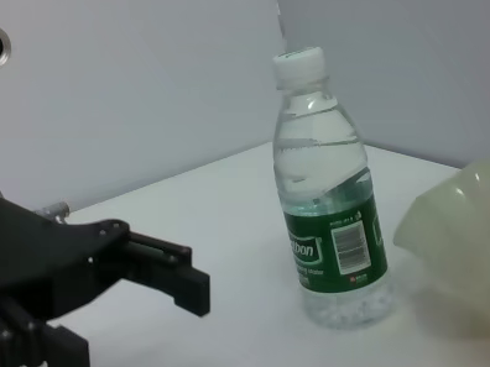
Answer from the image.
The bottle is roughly 58 millimeters across.
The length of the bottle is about 177 millimeters.
